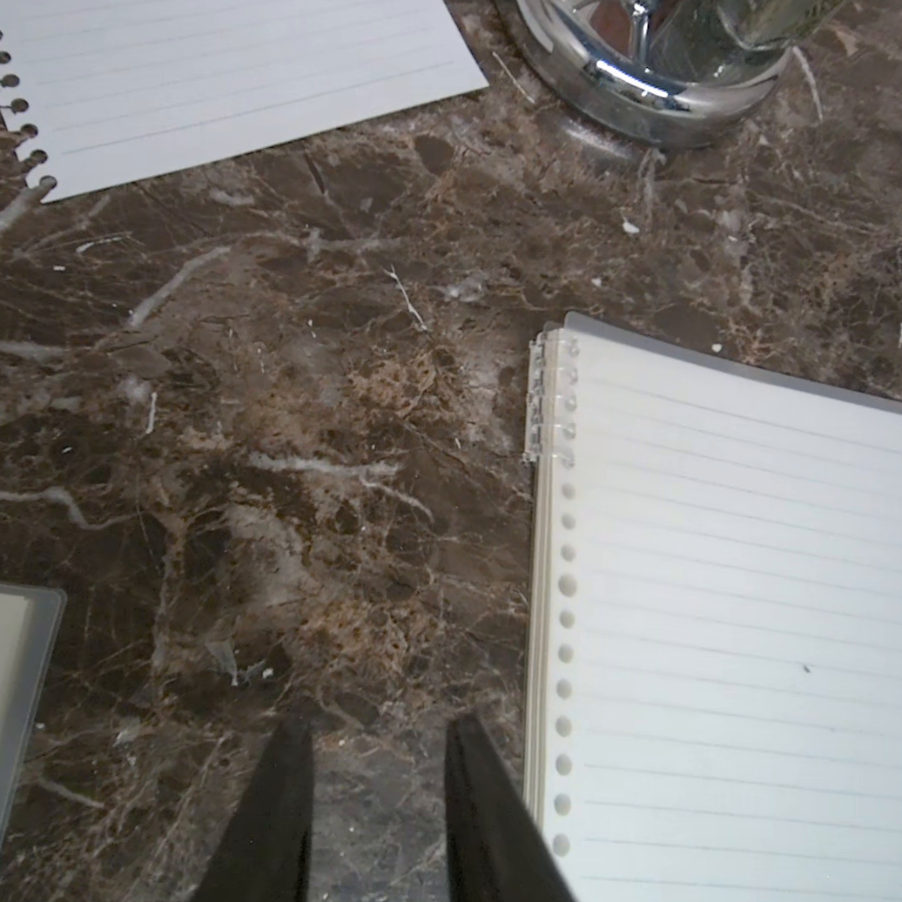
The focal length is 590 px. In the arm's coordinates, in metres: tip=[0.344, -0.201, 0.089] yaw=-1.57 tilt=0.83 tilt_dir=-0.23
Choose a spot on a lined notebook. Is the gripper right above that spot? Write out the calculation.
Lined notebook: pixel (779, 781)
Spot straight below the gripper: (311, 702)
Gap right in the picture: about 0.151 m
Gap up in the picture: about -0.026 m
Picture right, in the arm's axes = (cos(yaw), sin(yaw)) = (cos(-1.57), sin(-1.57)) = (0.001, -1.000)
Picture up, in the arm's axes = (-sin(yaw), cos(yaw)) = (1.000, 0.001)
Move = gap right * picture right + gap up * picture up = 0.151 * (0.001, -1.000) + (-0.026) * (1.000, 0.001) = (-0.026, -0.151) m
Target = tip + move = (0.344, -0.201) + (-0.026, -0.151) = (0.318, -0.352) m
Distance to move = sqrt((-0.026)^2 + (-0.151)^2) = 0.153 m
Lined up (within 0.02 m)? 0.153 >= 0.02, so no
